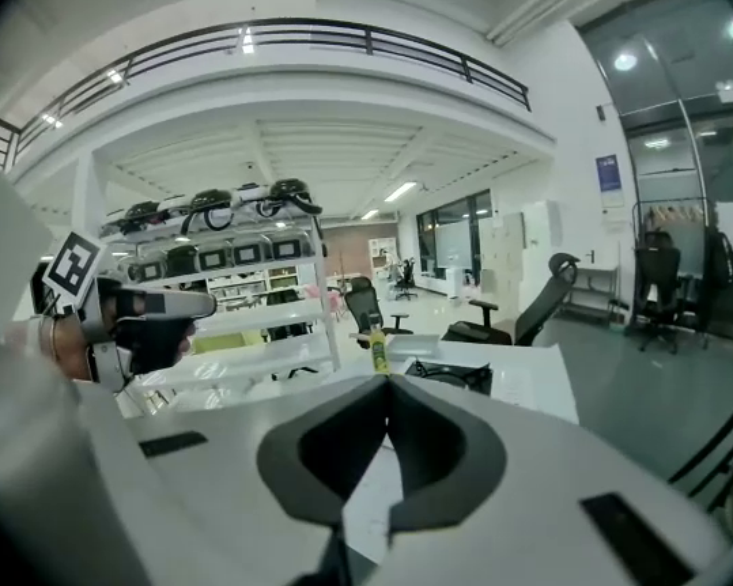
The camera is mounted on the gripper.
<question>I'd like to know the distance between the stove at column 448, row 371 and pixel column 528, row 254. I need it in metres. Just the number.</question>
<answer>2.97</answer>
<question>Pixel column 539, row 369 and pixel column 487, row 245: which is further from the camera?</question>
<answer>pixel column 487, row 245</answer>
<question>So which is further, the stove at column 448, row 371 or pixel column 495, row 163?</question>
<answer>pixel column 495, row 163</answer>
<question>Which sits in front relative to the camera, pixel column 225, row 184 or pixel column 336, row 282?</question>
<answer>pixel column 225, row 184</answer>
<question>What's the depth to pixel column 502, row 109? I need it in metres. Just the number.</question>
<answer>1.45</answer>
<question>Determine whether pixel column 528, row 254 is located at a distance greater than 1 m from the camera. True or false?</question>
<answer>true</answer>
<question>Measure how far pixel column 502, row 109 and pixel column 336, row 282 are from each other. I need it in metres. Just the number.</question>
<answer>5.55</answer>
